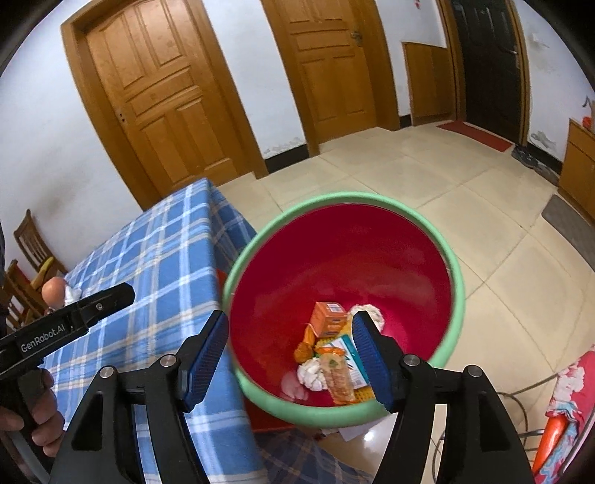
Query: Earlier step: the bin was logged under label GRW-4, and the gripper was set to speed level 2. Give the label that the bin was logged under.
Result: GRW-4
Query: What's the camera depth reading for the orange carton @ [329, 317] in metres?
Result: 0.361
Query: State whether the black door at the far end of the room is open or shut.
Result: The black door is shut.
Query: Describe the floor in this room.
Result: Shiny cream-coloured tiles
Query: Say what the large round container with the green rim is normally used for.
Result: Holding things, such as trash or household items
